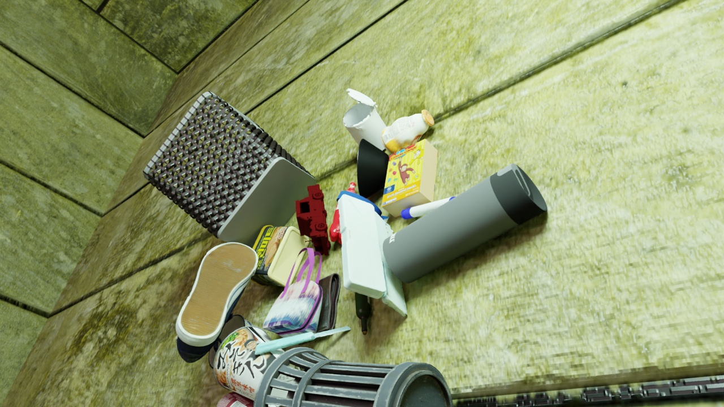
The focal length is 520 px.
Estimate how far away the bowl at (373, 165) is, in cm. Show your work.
Edges: (373, 145), (366, 197)
Actual size ≈ 10.7 cm
Size in the image = √((373 - 366)² + (197 - 145)²) = 52 px
Distance from the camera = focal length · actual size / size in the image = 520 · 10.7 / 52 = 107.0 cm
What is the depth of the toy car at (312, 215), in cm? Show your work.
Edges: (314, 184), (323, 255)
Actual size ≈ 15.3 cm
Size in the image = √((323 - 314)² + (255 - 184)²) = 72 px
Distance from the camera = focal length · actual size / size in the image = 520 · 15.3 / 72 = 110.5 cm
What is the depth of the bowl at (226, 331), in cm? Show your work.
Edges: (245, 318), (207, 360)
Actual size ≈ 11.5 cm
Size in the image = √((245 - 207)² + (360 - 318)²) = 57 px
Distance from the camera = focal length · actual size / size in the image = 520 · 11.5 / 57 = 104.9 cm
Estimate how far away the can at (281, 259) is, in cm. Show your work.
Edges: (279, 226), (279, 286)
Actual size ≈ 13.2 cm
Size in the image = 286 - 226 = 60 px
Distance from the camera = focal length · actual size / size in the image = 520 · 13.2 / 60 = 114.4 cm
